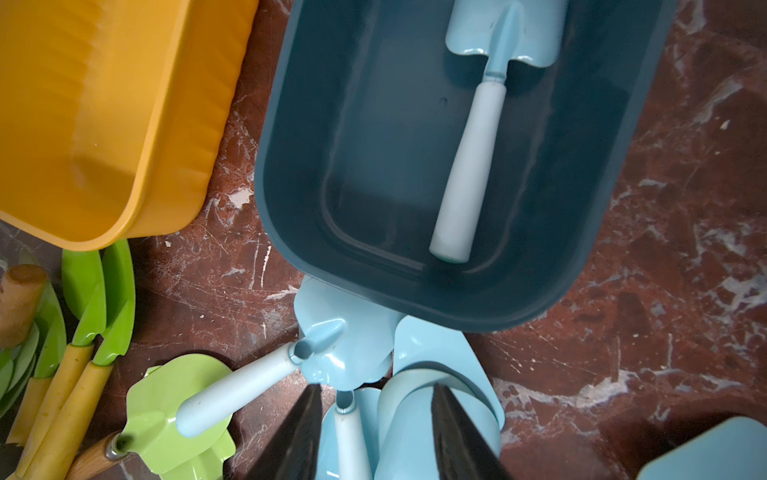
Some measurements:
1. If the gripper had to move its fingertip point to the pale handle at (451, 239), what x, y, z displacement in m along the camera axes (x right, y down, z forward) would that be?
0.046, -0.052, 0.073
